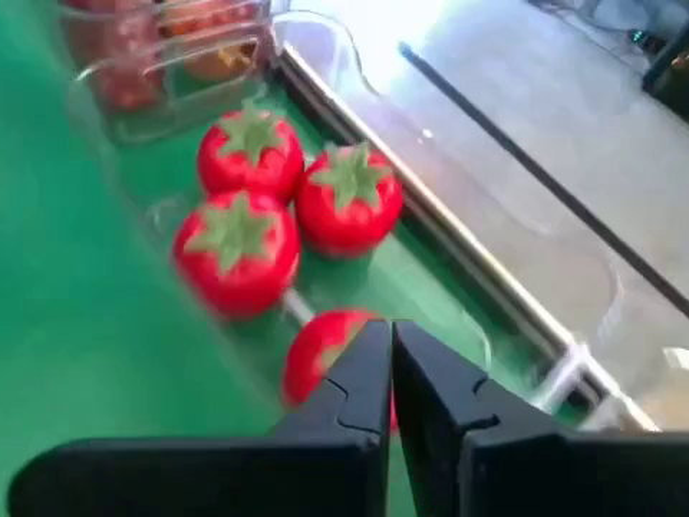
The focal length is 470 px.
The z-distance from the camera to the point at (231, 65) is 370 mm.
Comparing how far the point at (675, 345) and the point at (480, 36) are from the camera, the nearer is the point at (675, 345).
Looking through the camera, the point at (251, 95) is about 398 mm away.
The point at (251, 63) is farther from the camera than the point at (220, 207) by 127 mm.
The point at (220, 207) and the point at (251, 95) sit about 182 mm from each other.
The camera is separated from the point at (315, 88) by 390 mm.
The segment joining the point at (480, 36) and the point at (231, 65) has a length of 2251 mm.
